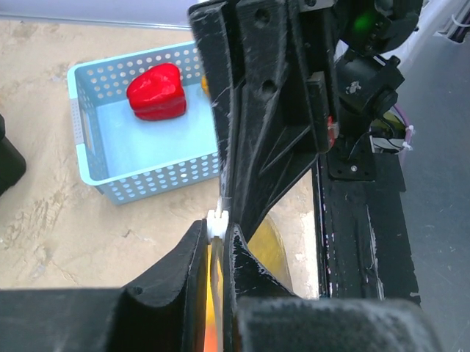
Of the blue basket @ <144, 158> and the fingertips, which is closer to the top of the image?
The blue basket @ <144, 158>

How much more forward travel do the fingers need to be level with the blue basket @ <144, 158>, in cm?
26.3 centimetres

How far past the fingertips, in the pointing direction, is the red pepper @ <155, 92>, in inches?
13.0 inches

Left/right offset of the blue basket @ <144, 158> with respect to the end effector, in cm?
Left by 12.9 centimetres

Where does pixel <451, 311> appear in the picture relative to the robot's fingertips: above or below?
Below

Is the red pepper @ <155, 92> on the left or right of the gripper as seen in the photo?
Left

